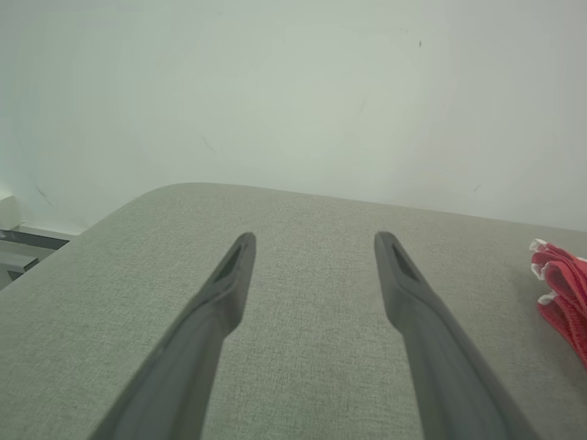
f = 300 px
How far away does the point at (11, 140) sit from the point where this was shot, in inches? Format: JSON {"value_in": 29.0}
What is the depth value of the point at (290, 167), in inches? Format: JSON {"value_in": 25.5}
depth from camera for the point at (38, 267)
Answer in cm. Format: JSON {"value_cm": 31.6}
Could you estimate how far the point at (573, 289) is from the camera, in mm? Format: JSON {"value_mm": 214}
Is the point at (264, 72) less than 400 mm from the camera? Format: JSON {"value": false}
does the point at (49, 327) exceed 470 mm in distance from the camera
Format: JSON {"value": false}
